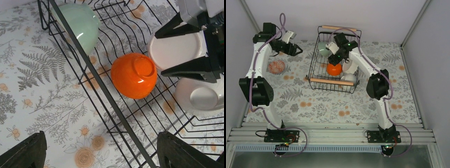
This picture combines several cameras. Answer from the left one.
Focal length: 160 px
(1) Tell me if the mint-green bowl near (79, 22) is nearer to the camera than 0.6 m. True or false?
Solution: true
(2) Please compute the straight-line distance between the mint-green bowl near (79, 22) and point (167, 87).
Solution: 0.303 m
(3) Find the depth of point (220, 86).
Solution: 0.353 m
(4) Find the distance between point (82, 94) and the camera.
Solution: 0.360 m
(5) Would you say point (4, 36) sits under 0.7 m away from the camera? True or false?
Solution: true
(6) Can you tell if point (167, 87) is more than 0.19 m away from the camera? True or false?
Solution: true
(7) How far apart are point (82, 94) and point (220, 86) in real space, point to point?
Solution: 0.298 m
